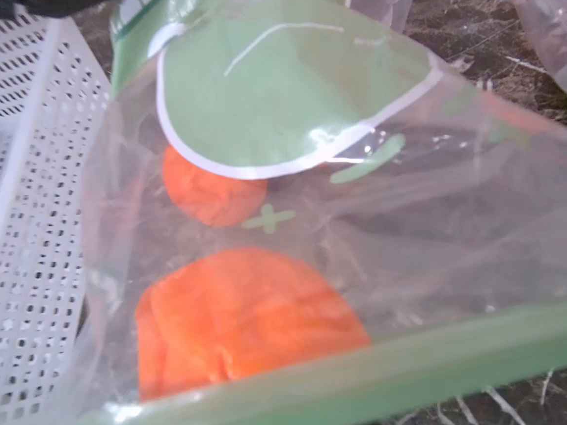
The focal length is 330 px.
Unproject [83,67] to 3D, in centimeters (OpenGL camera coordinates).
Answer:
(-15.9, 10.7, -25.4)

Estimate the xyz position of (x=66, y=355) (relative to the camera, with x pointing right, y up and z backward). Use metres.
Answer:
(-0.167, -0.102, -0.233)

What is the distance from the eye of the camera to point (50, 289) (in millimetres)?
220

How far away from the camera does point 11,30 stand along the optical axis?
27.6cm

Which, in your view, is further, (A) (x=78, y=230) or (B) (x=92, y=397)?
(A) (x=78, y=230)

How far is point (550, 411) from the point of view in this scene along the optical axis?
0.552 feet

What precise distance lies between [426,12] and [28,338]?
1.153 feet

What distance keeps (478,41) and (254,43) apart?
173 millimetres

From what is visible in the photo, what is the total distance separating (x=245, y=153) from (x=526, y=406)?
0.182 meters

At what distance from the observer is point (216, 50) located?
0.558 ft

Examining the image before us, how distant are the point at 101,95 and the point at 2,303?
0.579ft

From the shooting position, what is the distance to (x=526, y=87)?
0.224m

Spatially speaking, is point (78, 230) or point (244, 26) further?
point (78, 230)

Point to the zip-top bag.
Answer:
(448,225)

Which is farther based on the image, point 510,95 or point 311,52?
point 510,95

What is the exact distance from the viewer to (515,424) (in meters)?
0.170

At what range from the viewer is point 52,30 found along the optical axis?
217 mm

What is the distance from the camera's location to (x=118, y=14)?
206 mm
